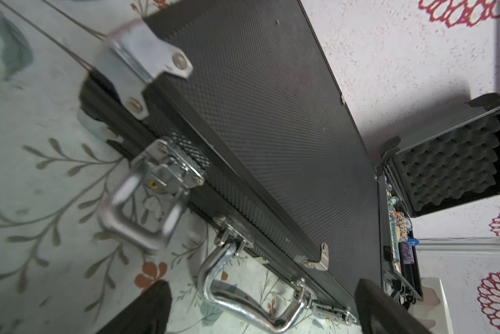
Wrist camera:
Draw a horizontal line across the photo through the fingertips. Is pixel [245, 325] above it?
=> No.
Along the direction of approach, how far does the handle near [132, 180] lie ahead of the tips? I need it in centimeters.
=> 0.6 centimeters or so.
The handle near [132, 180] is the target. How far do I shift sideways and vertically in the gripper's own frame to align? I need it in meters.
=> It's 0.053 meters to the left and 0.052 meters up.
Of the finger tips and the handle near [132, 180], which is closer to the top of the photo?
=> The handle near [132, 180] is closer to the top edge than the finger tips.
